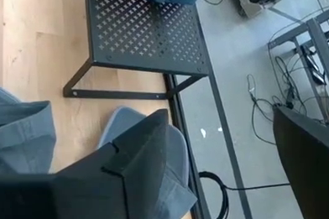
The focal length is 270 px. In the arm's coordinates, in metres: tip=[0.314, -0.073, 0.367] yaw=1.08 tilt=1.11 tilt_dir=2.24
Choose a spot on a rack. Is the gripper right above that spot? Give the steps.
Rack: pixel (143, 29)
Where the gripper would land: (22, 211)
Offset right in the picture ≈ 0.066 m
Offset up in the picture ≈ 0.255 m
Picture right, in the arm's axes = (cos(yaw), sin(yaw)) = (cos(1.08), sin(1.08)) = (0.471, 0.882)
Picture up, in the arm's axes = (-sin(yaw), cos(yaw)) = (-0.882, 0.471)
Move = offset right × picture right + offset up × picture up = 0.066 × (0.471, 0.882) + 0.255 × (-0.882, 0.471) = (-0.194, 0.178) m
Target = tip + move = (0.314, -0.073) + (-0.194, 0.178) = (0.120, 0.105) m
Length of the move = √((-0.194)² + 0.178²) = 0.263 m
Lined up (within 0.02 m)? 0.263 ≥ 0.02, so no
